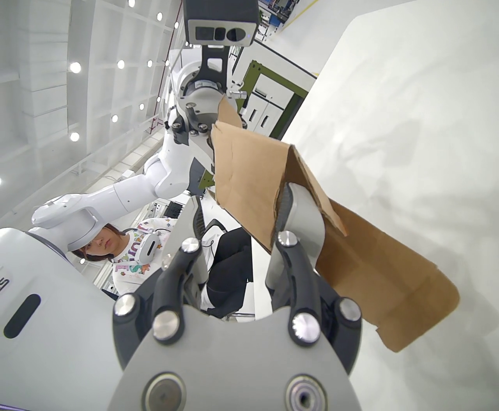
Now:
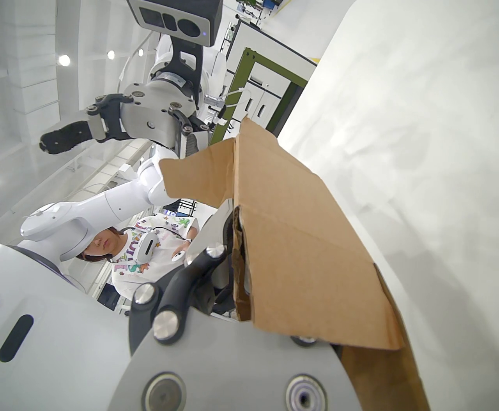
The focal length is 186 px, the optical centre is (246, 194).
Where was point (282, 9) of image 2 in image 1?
[287, 26]
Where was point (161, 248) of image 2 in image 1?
[162, 250]
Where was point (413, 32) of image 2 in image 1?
[404, 46]
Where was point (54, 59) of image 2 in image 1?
[65, 66]
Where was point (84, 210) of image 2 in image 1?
[94, 200]
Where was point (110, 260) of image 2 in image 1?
[111, 260]
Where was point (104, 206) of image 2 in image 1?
[113, 197]
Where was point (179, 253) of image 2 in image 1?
hidden
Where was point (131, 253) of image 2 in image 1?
[133, 253]
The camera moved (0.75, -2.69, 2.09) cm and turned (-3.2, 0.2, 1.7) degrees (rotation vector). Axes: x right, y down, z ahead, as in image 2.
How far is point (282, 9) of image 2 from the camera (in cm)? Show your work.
Same point in image 1: (287, 26)
Lens distortion: too large to triangulate
Depth ≈ 275.4 cm
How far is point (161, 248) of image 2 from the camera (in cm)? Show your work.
Same point in image 1: (162, 250)
Lens distortion: small
Without the rotation = (162, 250) rotated by (3.2, -0.2, -1.7) degrees = (164, 241)
Disparity in y = 241 − 248 = -7 px, too small to triangulate
Depth ≈ 88.8 cm
